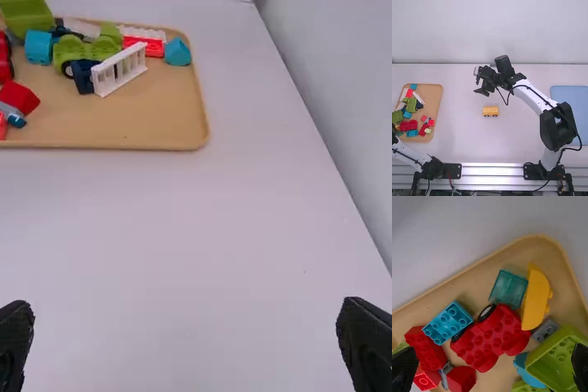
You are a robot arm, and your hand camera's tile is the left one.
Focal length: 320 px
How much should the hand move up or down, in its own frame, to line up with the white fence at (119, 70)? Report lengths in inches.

Up by 1.6in

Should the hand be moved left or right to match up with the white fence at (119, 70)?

Left

